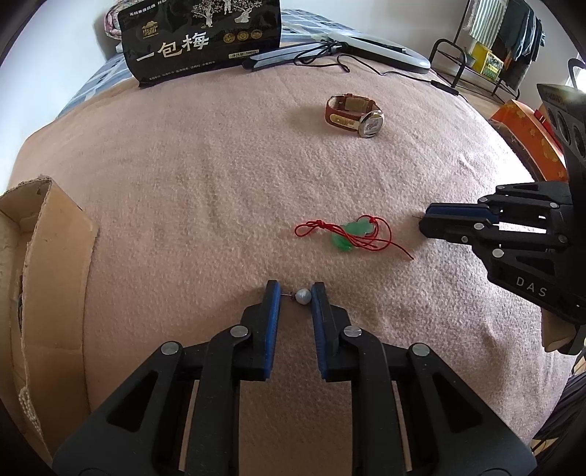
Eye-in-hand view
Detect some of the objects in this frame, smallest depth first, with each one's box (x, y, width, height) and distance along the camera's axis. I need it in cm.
- green jade pendant: [332, 217, 42, 35], 14.3 cm
- brown leather wristwatch: [325, 94, 59, 44], 21.9 cm
- black hair straightener: [242, 41, 103, 30], 27.7 cm

